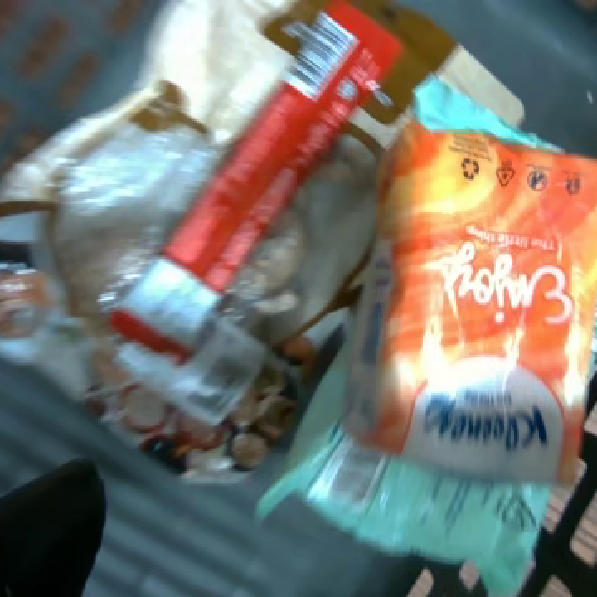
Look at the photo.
Question: Are my fingertips within 3 centimetres of the orange packet near (485, 315)?
Answer: no

